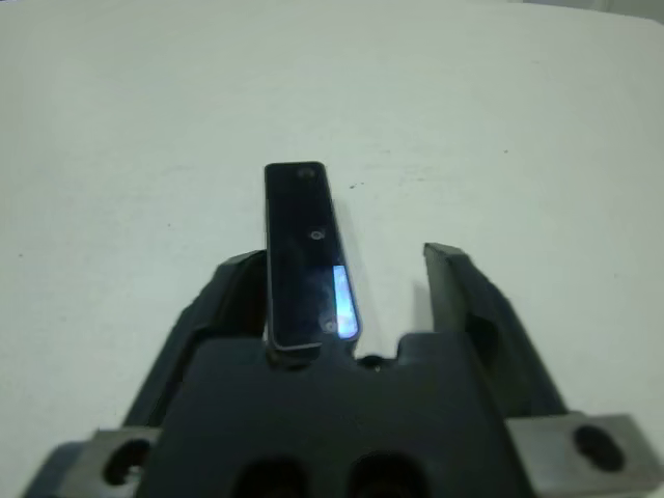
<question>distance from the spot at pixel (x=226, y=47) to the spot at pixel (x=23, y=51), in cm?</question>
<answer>~18.1 centimetres</answer>
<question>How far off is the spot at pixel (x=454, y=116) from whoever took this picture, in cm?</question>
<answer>Estimated at 21.4 centimetres.</answer>
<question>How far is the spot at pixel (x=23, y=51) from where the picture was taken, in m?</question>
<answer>The camera is 0.252 metres from the spot at pixel (x=23, y=51).</answer>
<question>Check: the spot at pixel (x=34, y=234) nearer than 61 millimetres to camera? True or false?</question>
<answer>False.</answer>
